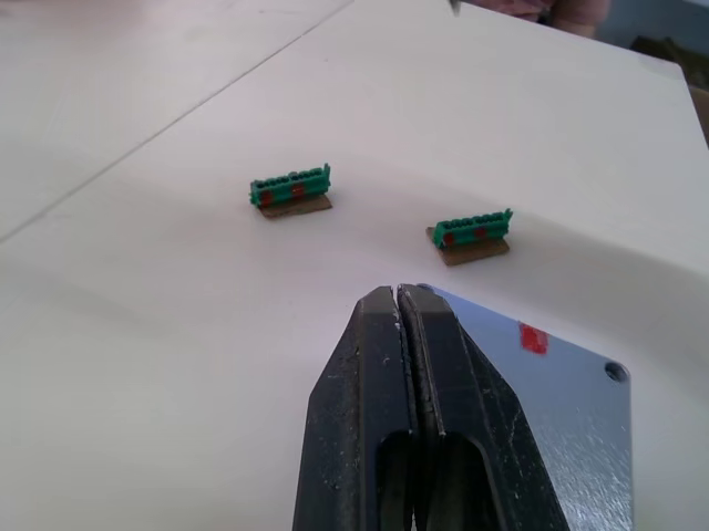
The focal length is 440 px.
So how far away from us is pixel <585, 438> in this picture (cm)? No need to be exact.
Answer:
12 centimeters.
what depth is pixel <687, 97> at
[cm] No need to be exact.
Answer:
That's 45 centimeters.
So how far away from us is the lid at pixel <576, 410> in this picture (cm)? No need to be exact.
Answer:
I'd say 13 centimeters.
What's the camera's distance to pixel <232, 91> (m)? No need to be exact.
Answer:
0.33 meters, roughly.
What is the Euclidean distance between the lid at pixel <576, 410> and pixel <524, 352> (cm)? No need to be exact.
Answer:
Around 2 centimeters.
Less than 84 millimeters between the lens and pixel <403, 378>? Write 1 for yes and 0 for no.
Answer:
1
